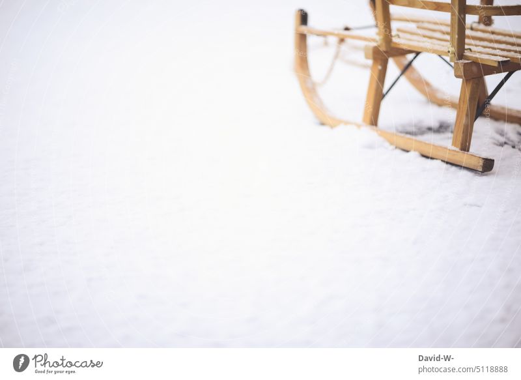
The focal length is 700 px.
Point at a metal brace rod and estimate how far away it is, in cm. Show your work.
Position in the image: (492, 95)
Opposite edges: (474, 120), (511, 71)
Size in the image = √((511 - 474)² + (120 - 71)²) = 61 px
True size ≈ 15.6 cm
Distance = focal length · true size / size in the image = 700 · 15.6 / 61 = 179.0 cm
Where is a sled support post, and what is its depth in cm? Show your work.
Position in the image: (466, 113)
Opposite edges: (460, 150), (472, 79)
Size in the image = √((472 - 460)² + (150 - 79)²) = 72 px
True size ≈ 18.4 cm
Distance = focal length · true size / size in the image = 700 · 18.4 / 72 = 178.9 cm
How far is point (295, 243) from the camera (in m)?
1.560
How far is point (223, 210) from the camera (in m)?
1.687
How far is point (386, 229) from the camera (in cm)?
158.5
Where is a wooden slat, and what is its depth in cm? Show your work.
Position in the image: (445, 51)
Opposite edges: (393, 40), (507, 62)
Size in the image = √((507 - 393)² + (62 - 40)²) = 116 px
True size ≈ 31.0 cm
Distance = focal length · true size / size in the image = 700 · 31.0 / 116 = 187.1 cm
